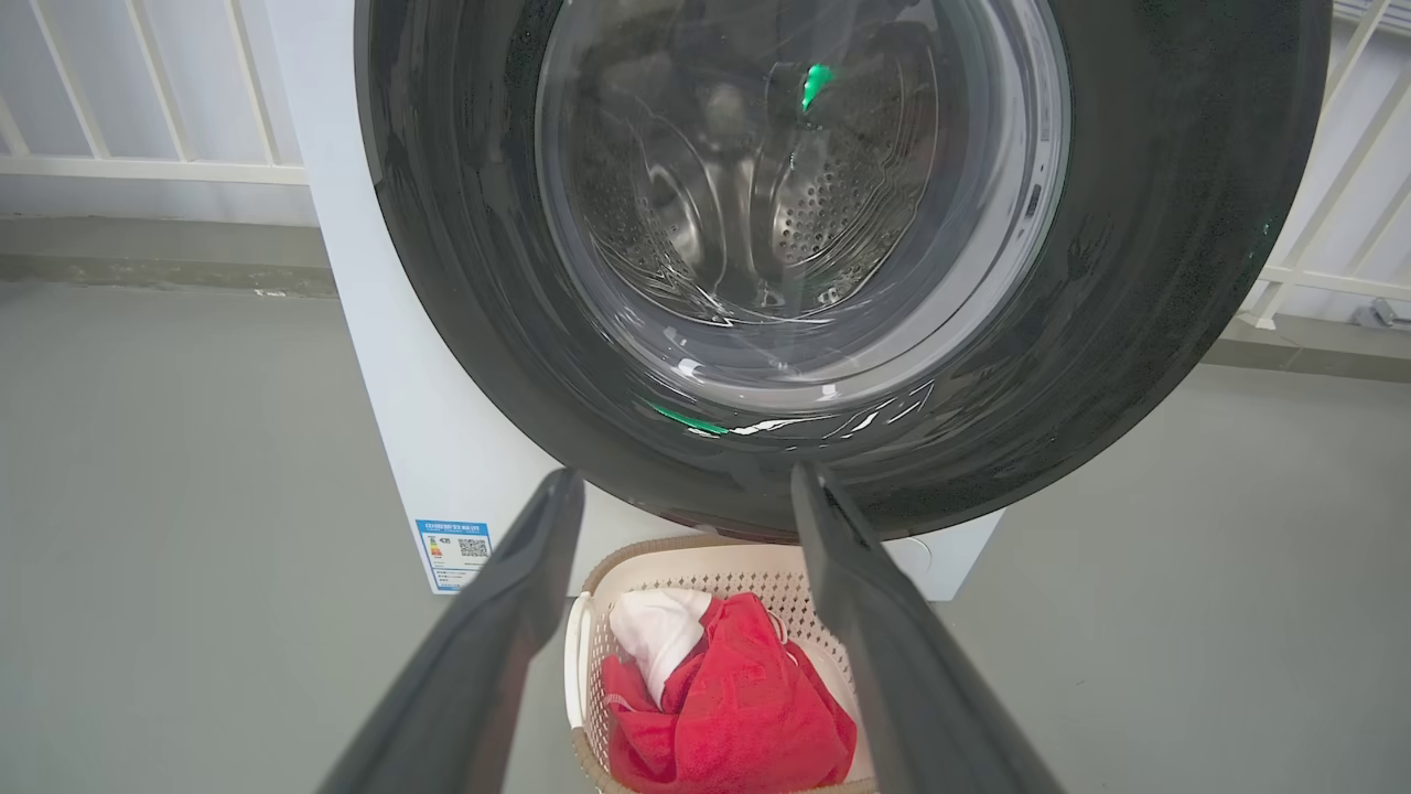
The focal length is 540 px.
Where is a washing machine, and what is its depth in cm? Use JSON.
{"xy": [746, 235], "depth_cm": 38.4}
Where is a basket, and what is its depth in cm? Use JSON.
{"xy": [722, 566], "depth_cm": 50.4}
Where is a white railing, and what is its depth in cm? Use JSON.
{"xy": [271, 172], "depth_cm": 89.6}
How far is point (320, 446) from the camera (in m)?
0.689
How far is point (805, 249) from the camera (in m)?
0.390
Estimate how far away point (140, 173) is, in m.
0.894
